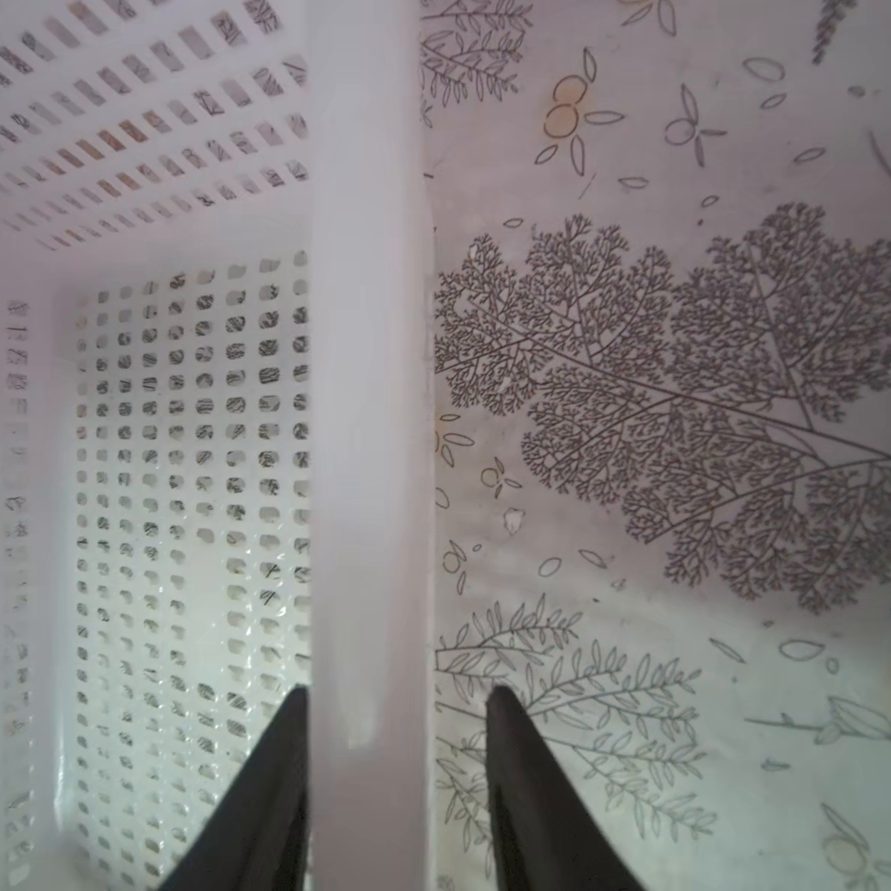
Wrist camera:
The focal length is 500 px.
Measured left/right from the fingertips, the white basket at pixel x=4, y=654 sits 15.8 cm to the left.
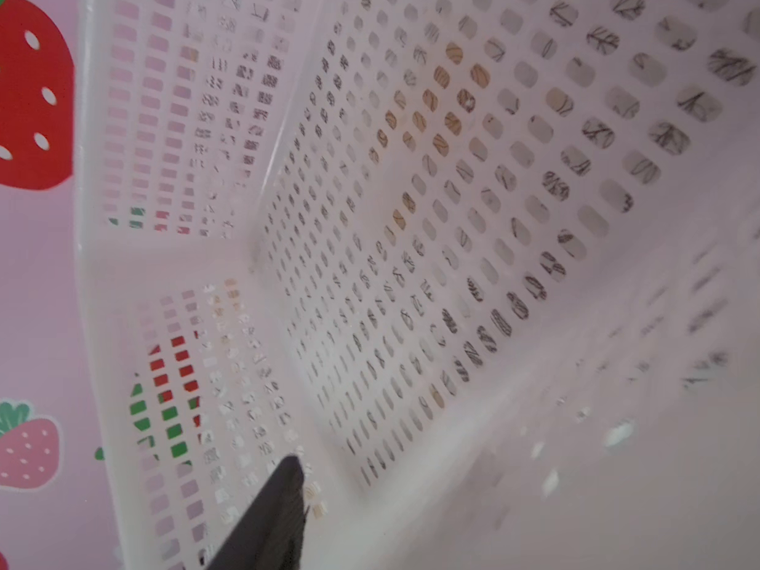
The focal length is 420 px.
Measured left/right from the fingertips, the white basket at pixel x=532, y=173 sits 5.0 cm to the right.
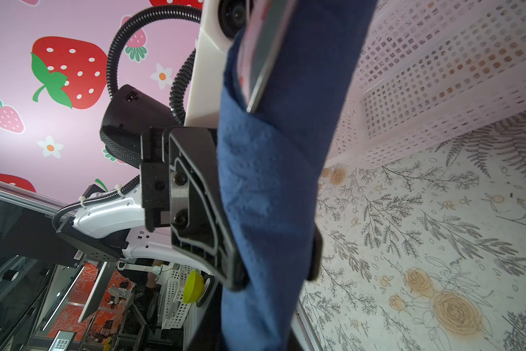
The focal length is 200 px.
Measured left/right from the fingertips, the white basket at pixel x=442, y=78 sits 32.7 cm to the right.
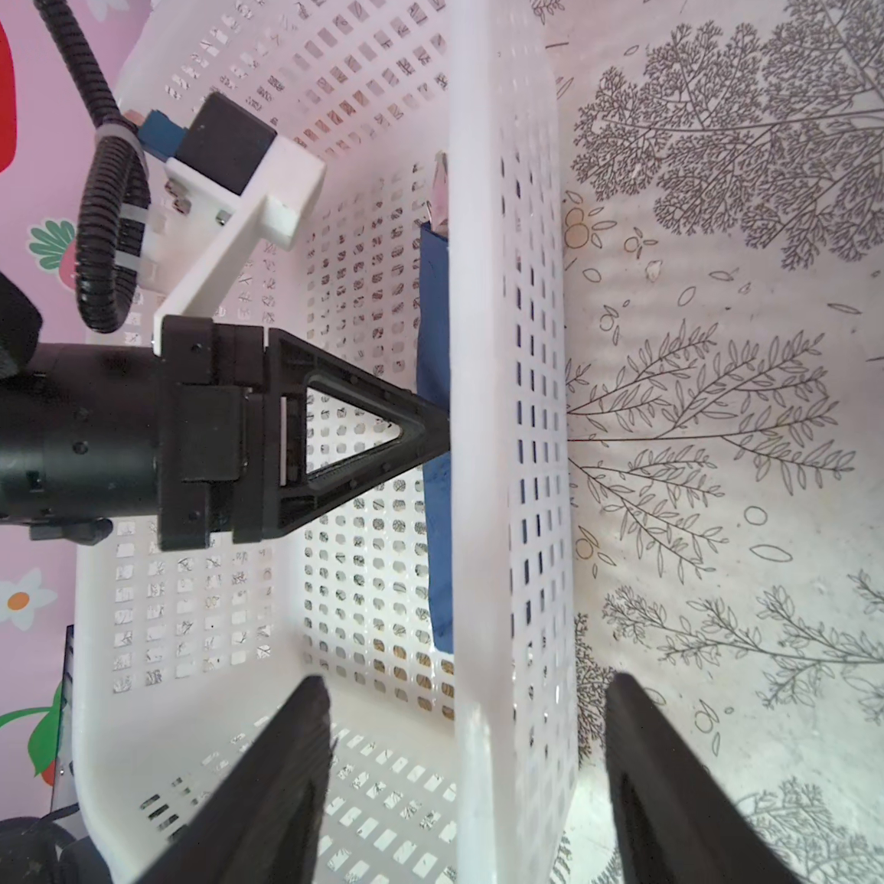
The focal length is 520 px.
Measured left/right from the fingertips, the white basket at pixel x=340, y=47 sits 5.4 cm to the left.
